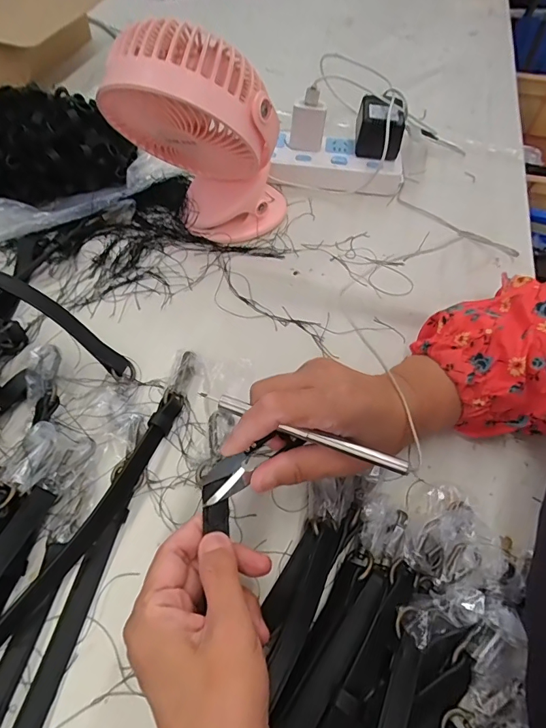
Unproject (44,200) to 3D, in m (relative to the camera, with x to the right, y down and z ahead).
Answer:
(-0.241, -0.172, 0.449)

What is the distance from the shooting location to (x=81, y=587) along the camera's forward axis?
0.28m

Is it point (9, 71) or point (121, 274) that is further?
point (9, 71)

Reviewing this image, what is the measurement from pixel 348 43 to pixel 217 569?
0.85 m

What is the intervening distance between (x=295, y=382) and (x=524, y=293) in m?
0.20

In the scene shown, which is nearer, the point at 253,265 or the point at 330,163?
the point at 253,265

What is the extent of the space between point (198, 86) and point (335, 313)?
0.21m

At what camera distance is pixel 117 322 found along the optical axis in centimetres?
39.6

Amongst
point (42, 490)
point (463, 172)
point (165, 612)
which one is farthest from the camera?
point (463, 172)

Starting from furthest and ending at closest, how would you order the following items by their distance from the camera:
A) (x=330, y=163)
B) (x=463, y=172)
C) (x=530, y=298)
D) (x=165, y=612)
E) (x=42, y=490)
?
(x=463, y=172) > (x=330, y=163) > (x=530, y=298) > (x=42, y=490) > (x=165, y=612)

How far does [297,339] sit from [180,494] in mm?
170

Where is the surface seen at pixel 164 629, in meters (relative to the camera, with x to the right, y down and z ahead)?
(-0.053, 0.129, 0.208)

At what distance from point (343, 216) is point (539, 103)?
51.07 inches

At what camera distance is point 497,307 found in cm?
34.4

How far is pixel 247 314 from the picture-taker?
0.41 meters

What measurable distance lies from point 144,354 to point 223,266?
4.55 inches

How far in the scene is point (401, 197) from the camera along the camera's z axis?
1.656 feet

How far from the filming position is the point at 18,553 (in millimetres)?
272

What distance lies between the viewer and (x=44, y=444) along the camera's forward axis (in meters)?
0.29

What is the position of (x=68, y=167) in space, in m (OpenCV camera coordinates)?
(-0.214, -0.206, 0.447)

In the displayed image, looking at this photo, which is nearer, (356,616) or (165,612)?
(165,612)

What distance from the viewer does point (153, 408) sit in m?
0.34

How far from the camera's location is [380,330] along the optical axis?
1.327 feet
